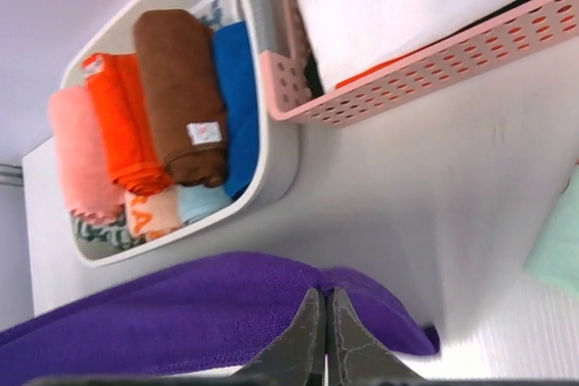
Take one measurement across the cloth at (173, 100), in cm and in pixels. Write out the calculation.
Physical span ≈ 6.4 cm
Endpoints: (146, 105), (218, 92)
Apparent span = √((218 − 146)² + (105 − 92)²) = 73 px
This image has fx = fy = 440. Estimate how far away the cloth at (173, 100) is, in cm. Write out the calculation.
Distance = focal length × physical span / apparent span = 440 × 6.4 / 73 = 38.6 cm
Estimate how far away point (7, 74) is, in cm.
58.3
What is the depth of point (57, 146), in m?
0.477
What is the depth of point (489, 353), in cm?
34.7
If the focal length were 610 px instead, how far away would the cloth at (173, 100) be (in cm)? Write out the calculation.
Distance = focal length × physical span / apparent span = 610 × 6.4 / 73 = 53.5 cm
